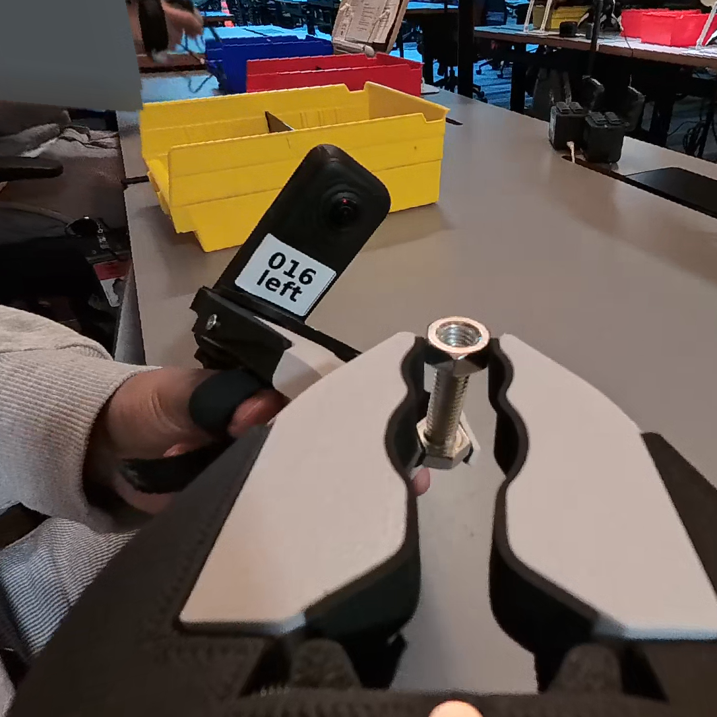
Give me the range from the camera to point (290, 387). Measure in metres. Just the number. 0.172
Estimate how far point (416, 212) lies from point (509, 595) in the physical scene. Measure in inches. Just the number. 22.8
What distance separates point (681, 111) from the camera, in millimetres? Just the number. 3334
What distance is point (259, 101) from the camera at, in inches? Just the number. 27.1
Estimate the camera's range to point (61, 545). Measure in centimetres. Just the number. 39.5
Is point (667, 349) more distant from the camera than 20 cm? Yes
